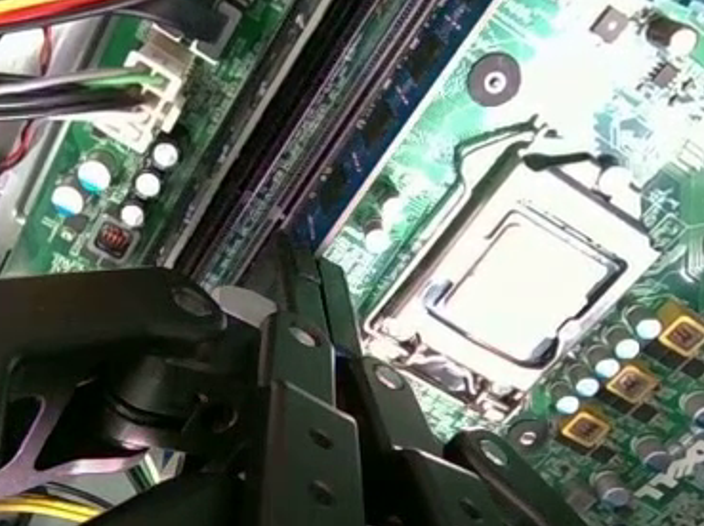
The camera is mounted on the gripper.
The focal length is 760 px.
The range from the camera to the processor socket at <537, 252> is 18.8 cm.
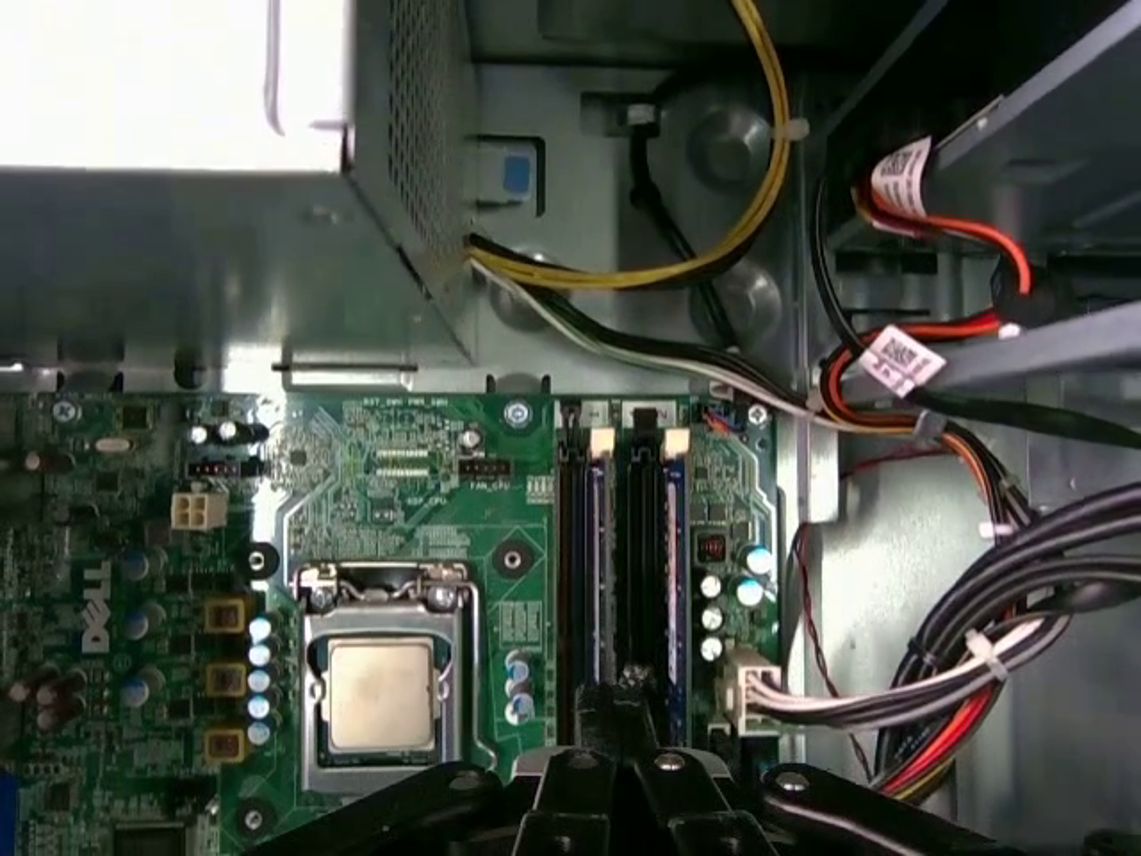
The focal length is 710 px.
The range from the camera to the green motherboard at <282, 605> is 20.6 cm.
